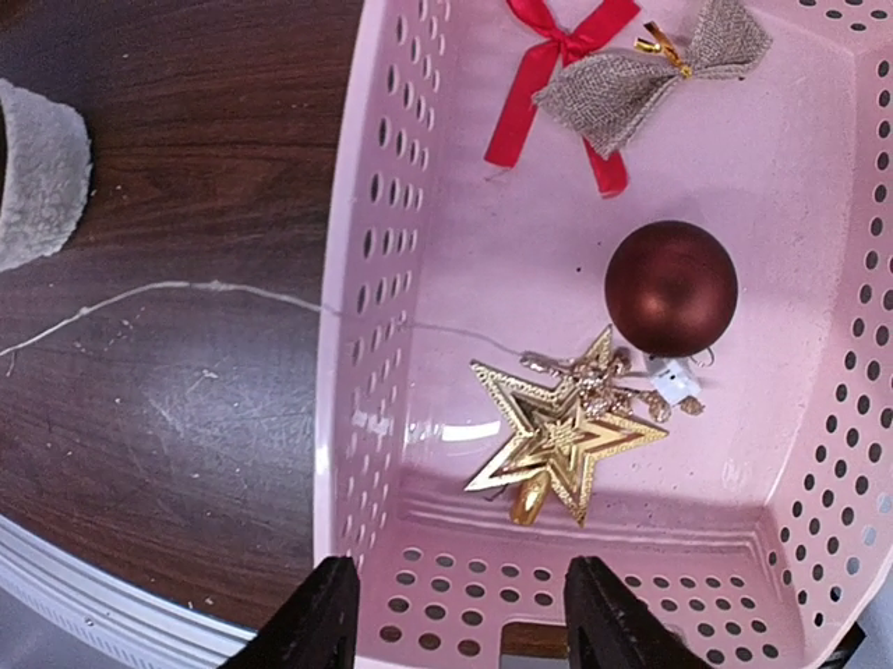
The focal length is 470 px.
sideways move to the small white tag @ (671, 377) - 3 inches right
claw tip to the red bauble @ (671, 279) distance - 4 inches
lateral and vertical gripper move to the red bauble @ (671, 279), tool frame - 3 inches right and 2 inches up
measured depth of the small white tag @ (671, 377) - 6 inches
